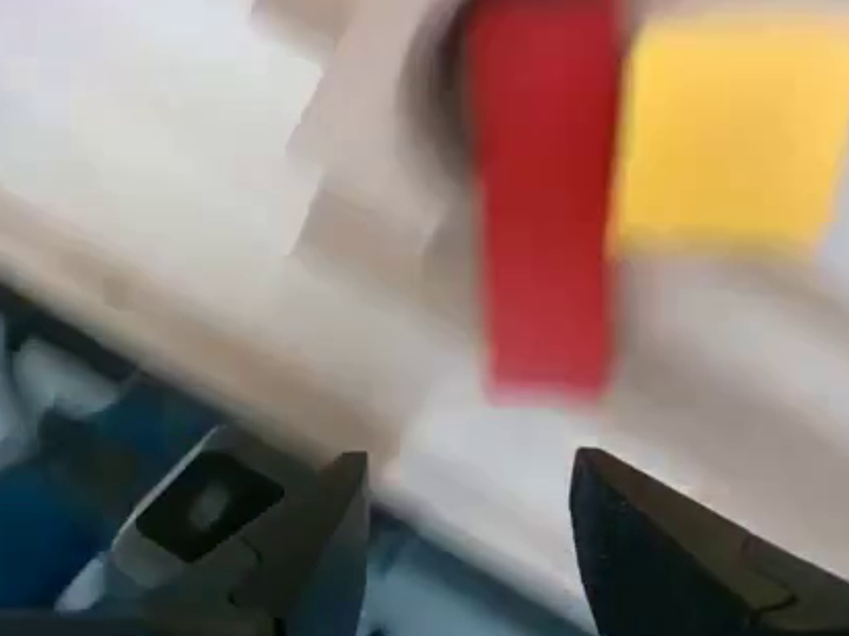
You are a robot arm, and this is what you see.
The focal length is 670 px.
Prompt: Report the horizontal and vertical correction that brings the gripper in line with the yellow cube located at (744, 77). [mm]
Response: Right by 33 mm, up by 61 mm.

